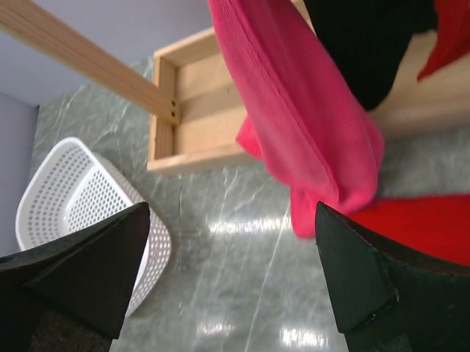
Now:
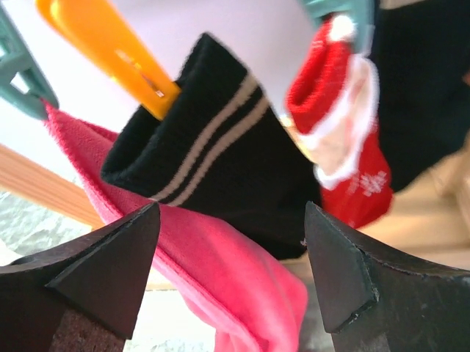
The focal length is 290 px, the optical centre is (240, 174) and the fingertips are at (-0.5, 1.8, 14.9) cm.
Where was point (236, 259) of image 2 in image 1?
[328, 91]
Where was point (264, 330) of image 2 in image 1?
[346, 174]
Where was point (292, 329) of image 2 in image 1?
[373, 170]
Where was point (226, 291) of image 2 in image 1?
[317, 125]
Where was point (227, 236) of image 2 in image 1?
[322, 60]
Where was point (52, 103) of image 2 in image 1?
out of view
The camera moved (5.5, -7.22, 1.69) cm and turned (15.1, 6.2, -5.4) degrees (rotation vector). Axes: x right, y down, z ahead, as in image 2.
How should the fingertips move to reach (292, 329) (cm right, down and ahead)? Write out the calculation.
Same point in image 1: (373, 170)
Lens distortion: small
Corrected for the turn = (373, 170) rotated by (-15.1, -6.2, 5.4) degrees = (337, 258)
Parallax in y = 258 - 329 = -71 px
Pixels from centre = 258 - 174 = 84 px
Depth = (focal length * move down - pixels from centre * move ahead) / parallax = (290 * (-7.22) - 84 * 1.69) / (-71) = (-2093.8 - 141.96) / (-71) = -2235.76 / (-71) = 31.5 cm
Right of the camera: about 5.7 cm
Down from the camera: about 17.1 cm
From the fingertips = (right, down, depth) - fingertips = (5.7, 17.1, 31.5) - (-0.5, 1.8, 14.9) = (6.2, 15.3, 16.6) cm
Between the fingers? no
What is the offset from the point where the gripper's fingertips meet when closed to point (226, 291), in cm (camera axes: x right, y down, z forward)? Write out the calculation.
Same point in image 1: (317, 125)
Lens distortion: small
Corrected for the turn = (317, 125) rotated by (-15.1, -6.2, 5.4) degrees = (284, 208)
Parallax in y = 208 - 291 = -83 px
Pixels from centre = 208 - 174 = 34 px
Depth = (focal length * move down - pixels from centre * move ahead) / parallax = (290 * (-7.22) - 34 * 1.69) / (-83) = (-2093.8 - 57.46) / (-83) = -2151.26 / (-83) = 25.9 cm
Right of the camera = (x - centre x) * depth / focal length = (226 - 240) * 25.9 / 290 = -1.3 cm
Down from the camera = (y - centre y) * depth / focal length = (291 - 174) * 25.9 / 290 = 10.4 cm
From the fingertips = (right, down, depth) - fingertips = (-1.3, 10.4, 25.9) - (-0.5, 1.8, 14.9) = (-0.8, 8.6, 11.0) cm
Between the fingers? no
